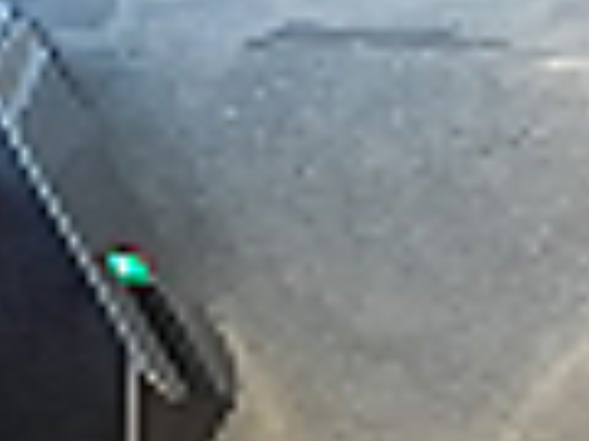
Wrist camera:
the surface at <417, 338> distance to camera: 0.798 m
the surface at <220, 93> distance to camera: 0.755 m
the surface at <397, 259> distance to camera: 0.785 m
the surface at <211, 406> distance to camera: 0.562 m
